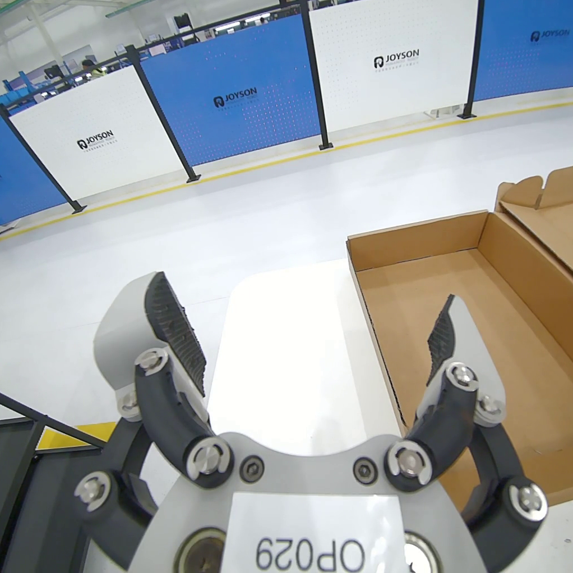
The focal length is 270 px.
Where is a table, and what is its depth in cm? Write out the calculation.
Pixel: (282, 361)
Edges: (211, 388), (371, 341)
Span in pixels = sqrt((371 - 211)^2 + (388 - 341)^2) = 167 px
Physical span: about 20.8 cm
Distance from the camera = focal length * physical span / span in pixels = 270 * 20.8 / 167 = 33.6 cm
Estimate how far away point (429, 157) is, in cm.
205.1
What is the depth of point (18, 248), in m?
2.271
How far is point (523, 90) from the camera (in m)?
2.355
